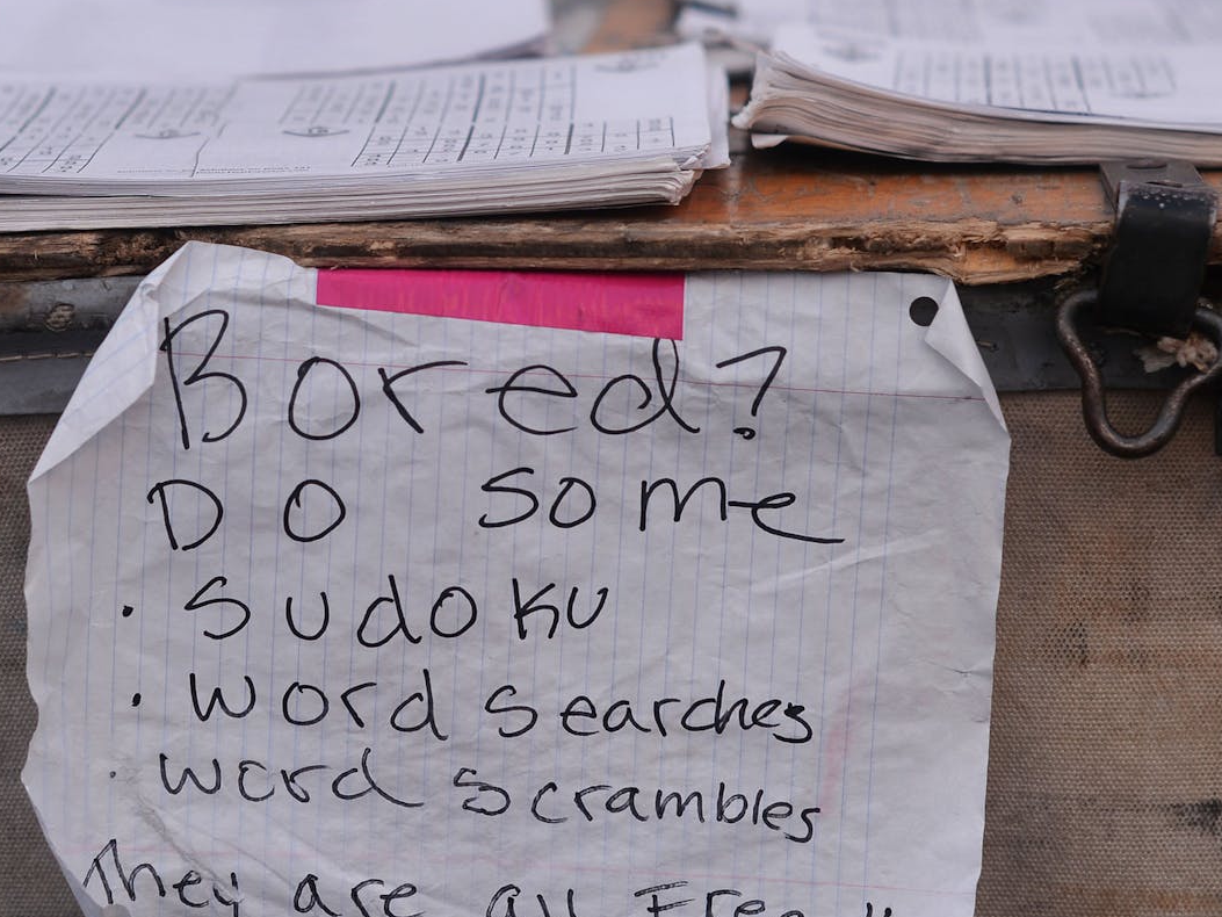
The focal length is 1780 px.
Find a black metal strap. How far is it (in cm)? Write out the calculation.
Pixel: (1156, 246)
Edges: (1148, 333), (1163, 163)
Size in pixels = √((1163 - 1148)² + (333 - 163)²) = 171 px
Real size ≈ 4.8 cm
Distance = focal length × real size / size in pixels = 1780 × 4.8 / 171 = 50.0 cm
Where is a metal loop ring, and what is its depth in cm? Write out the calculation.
Pixel: (1098, 383)
Edges: (1077, 375), (1221, 375)
Size in pixels = 1221 - 1077 = 144 px
Real size ≈ 4.0 cm
Distance = focal length × real size / size in pixels = 1780 × 4.0 / 144 = 49.4 cm
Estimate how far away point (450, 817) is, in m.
0.544
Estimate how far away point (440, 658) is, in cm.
53.4
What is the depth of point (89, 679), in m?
0.536
